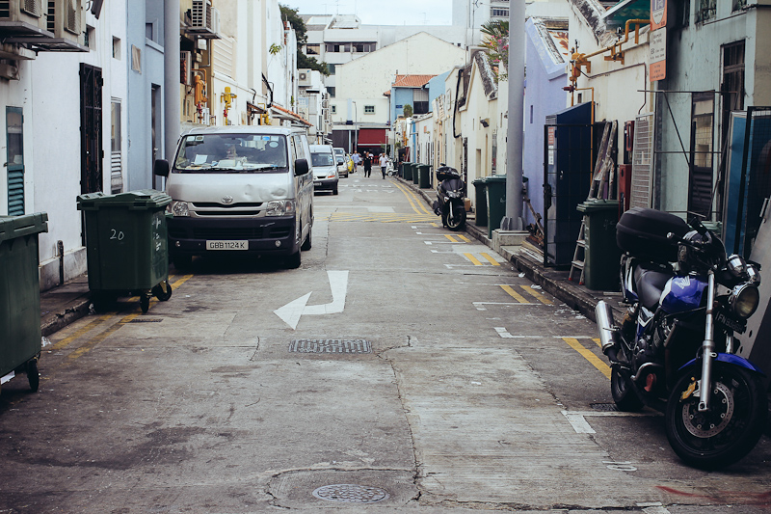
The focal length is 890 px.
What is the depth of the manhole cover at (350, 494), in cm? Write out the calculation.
Edge pixels: (312, 491), (389, 496)
Real size ≈ 40.0 cm
Size in pixels = sqrt((389 - 312)^2 + (496 - 491)^2) = 77 px
Depth = focal length * real size / size in pixels = 890 * 40.0 / 77 = 462.3 cm
